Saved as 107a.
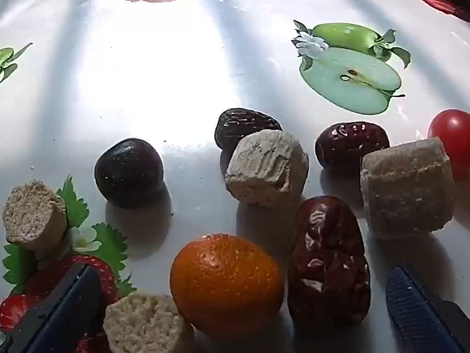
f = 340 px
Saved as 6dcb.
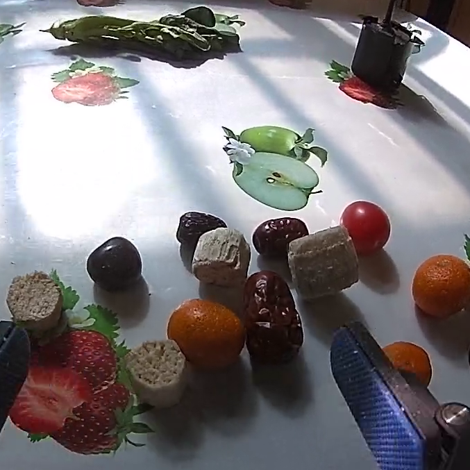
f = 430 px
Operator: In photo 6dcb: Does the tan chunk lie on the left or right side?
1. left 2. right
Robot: 2
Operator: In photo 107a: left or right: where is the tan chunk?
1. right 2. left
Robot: 2
